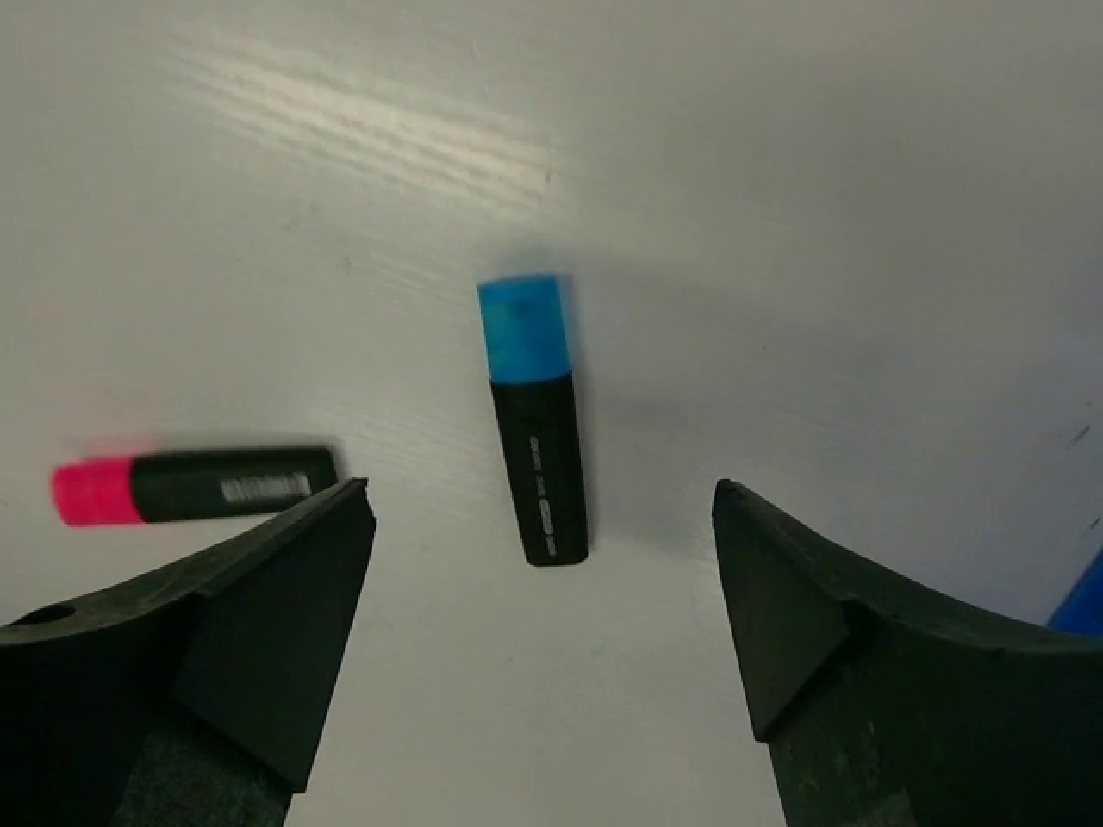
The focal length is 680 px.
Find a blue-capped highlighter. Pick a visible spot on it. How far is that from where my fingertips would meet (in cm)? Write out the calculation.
Where the fingertips would meet: at (539, 495), depth ≈ 14.9 cm
Blue-capped highlighter: at (523, 309), depth ≈ 21.3 cm
Forward = object depth − fingertip depth = 21.3 − 14.9 = 6.4 cm
Right of the fingertips ≈ -0.8 cm
Down from the fingertips ≈ -5.0 cm
Distance = √(forward² + right² + down²) = √(6.4² + (-0.8)² + (-5.0)²) = 8.2 cm
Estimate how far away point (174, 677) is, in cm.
7.5
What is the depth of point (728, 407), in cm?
23.4
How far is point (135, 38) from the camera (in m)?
0.209
